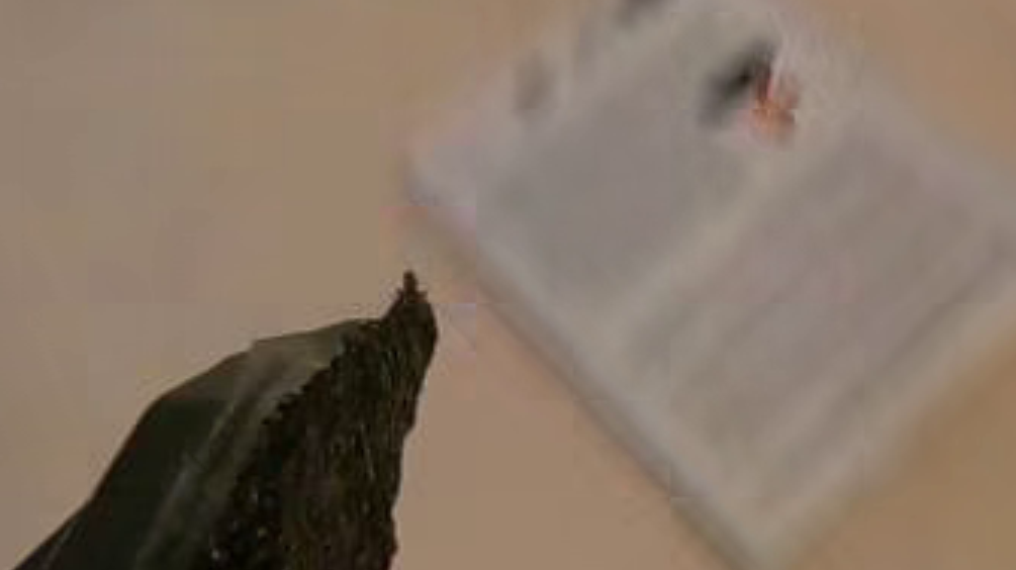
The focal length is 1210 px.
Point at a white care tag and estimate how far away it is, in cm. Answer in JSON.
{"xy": [747, 253], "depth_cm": 39.8}
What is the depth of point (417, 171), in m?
0.43
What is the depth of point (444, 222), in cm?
42.0
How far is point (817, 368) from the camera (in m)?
0.38
